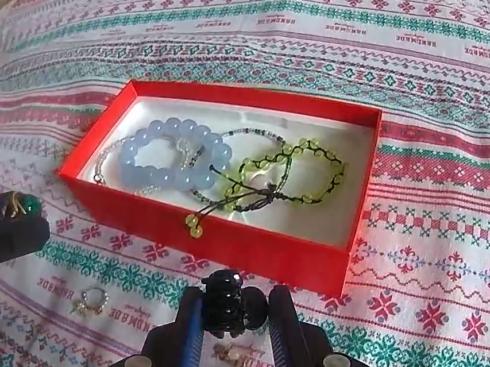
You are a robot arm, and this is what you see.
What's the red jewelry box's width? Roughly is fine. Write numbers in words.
One hundred nine millimetres.
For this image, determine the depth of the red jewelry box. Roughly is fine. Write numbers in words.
One hundred sixty-seven millimetres.
